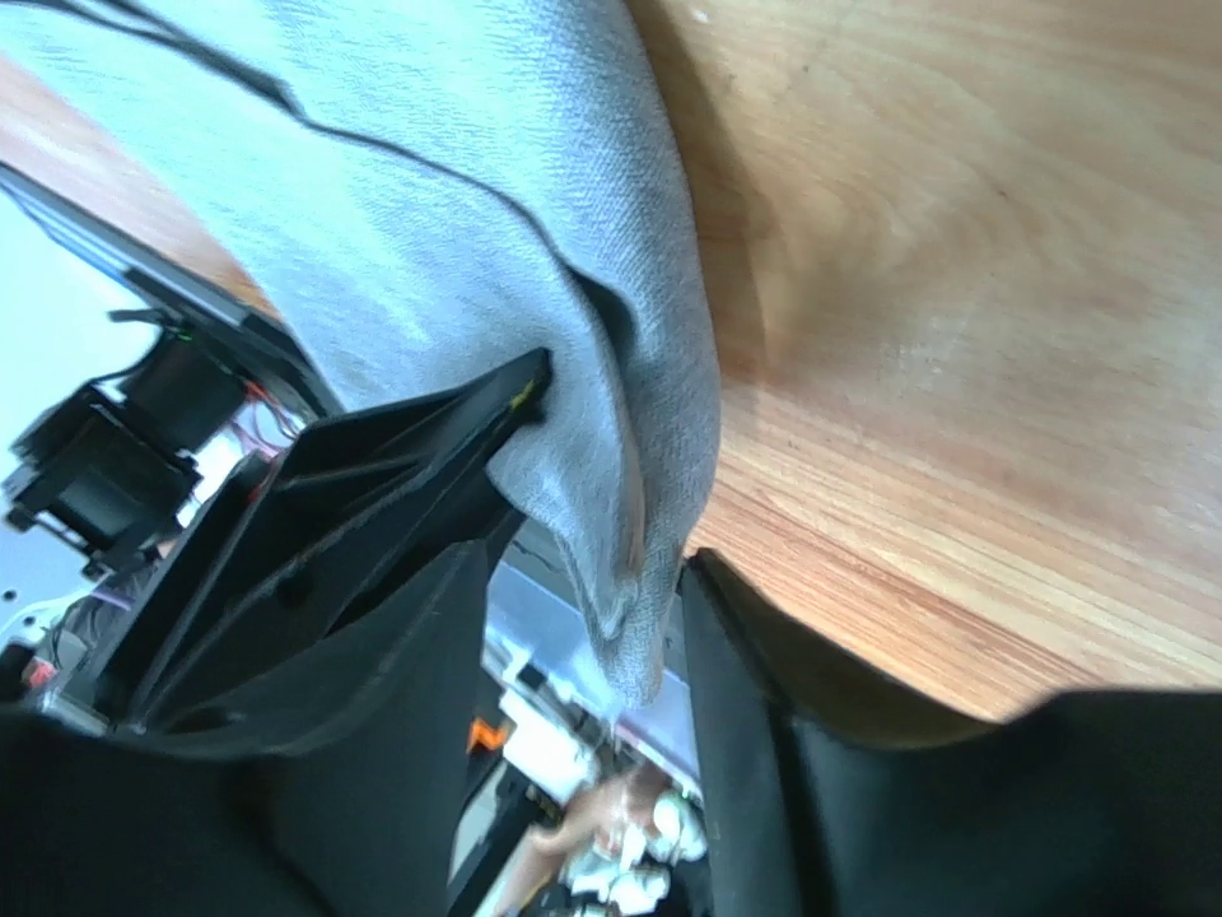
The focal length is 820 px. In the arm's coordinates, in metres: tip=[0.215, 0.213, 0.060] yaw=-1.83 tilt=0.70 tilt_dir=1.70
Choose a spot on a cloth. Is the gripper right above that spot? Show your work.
Cloth: at (410, 148)
Where the gripper would land: (673, 437)
Error right in the image ≈ -0.075 m
Error up in the image ≈ 0.021 m
Image right, in the arm's axes = (cos(yaw), sin(yaw)) = (cos(-1.83), sin(-1.83)) = (-0.256, -0.967)
Image up, in the arm's axes = (-sin(yaw), cos(yaw)) = (0.967, -0.256)
Move = error right × image right + error up × image up = -0.075 × (-0.256, -0.967) + 0.021 × (0.967, -0.256) = (0.040, 0.067) m
Target = tip + move = (0.215, 0.213) + (0.040, 0.067) = (0.255, 0.280) m
Length of the move = √(0.040² + 0.067²) = 0.078 m
Lined up (within 0.02 m)? 0.078 ≥ 0.02, so no
